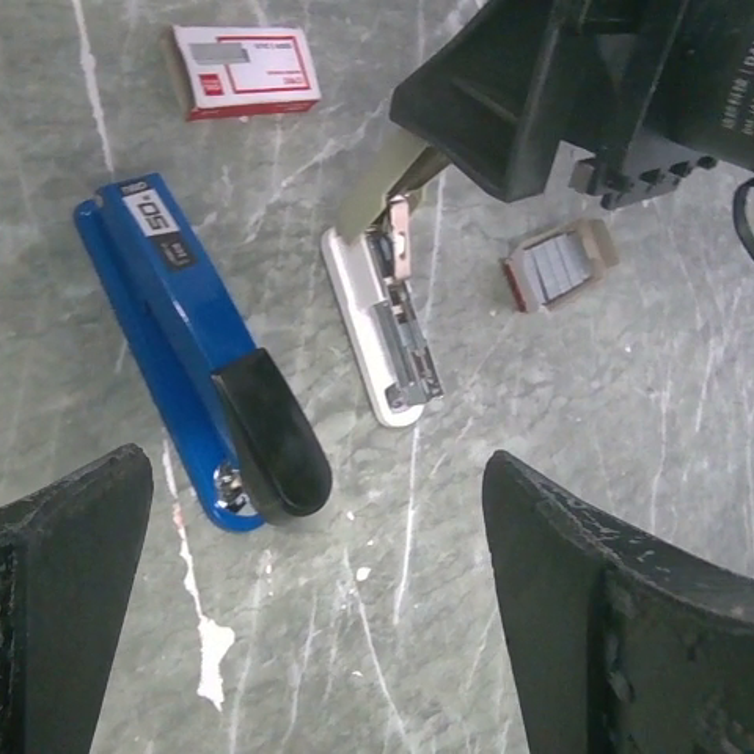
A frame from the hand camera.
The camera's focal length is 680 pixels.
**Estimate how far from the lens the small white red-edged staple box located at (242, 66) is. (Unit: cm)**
Approx. 31.0 centimetres

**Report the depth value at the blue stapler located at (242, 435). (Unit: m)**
Approx. 0.243 metres

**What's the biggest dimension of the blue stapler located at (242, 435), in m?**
Approx. 0.140 metres

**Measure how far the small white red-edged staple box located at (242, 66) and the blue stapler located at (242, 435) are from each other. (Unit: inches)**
Approx. 7.0 inches

